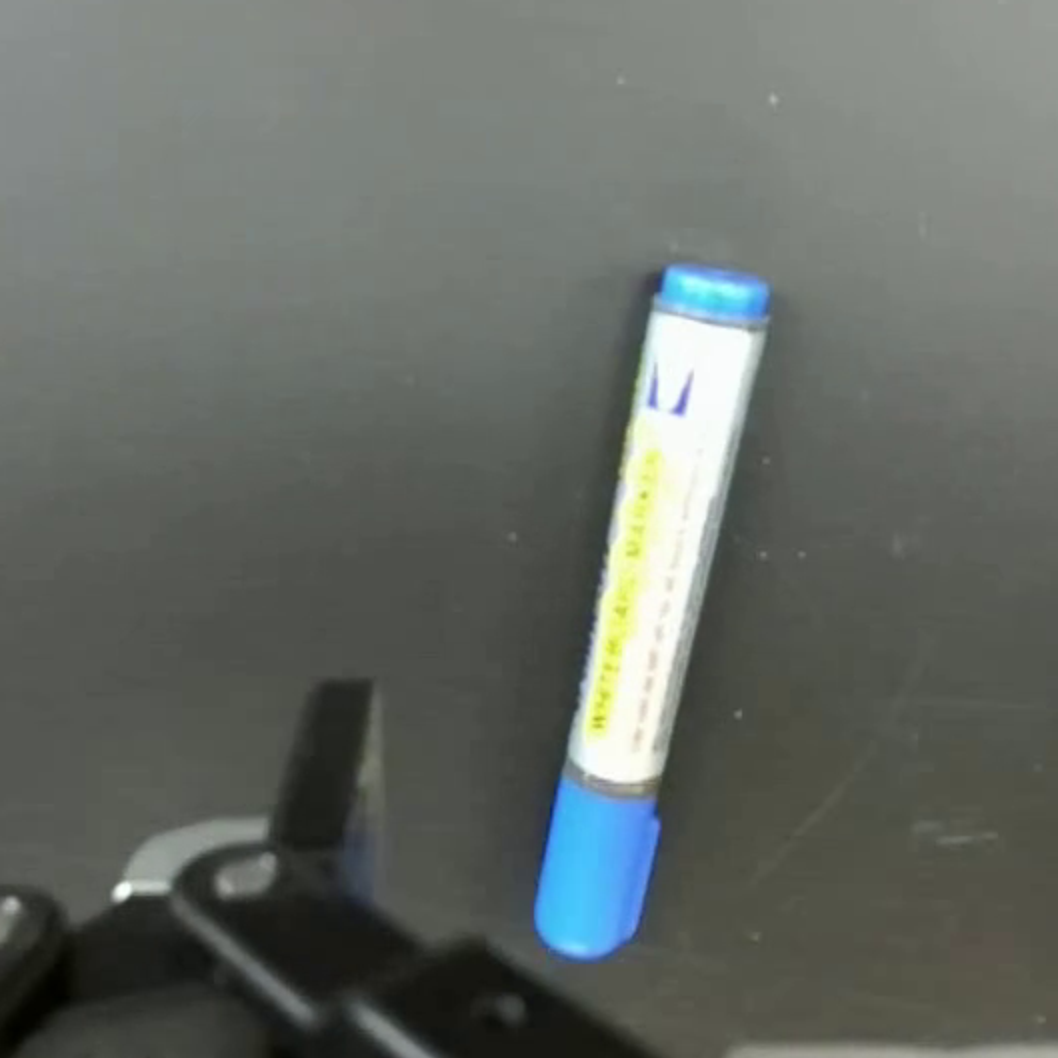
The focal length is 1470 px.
what length is the marker
Roughly is fine.
around 13 centimeters
Check whether the width of the marker is under 3 centimeters. True or false?
true
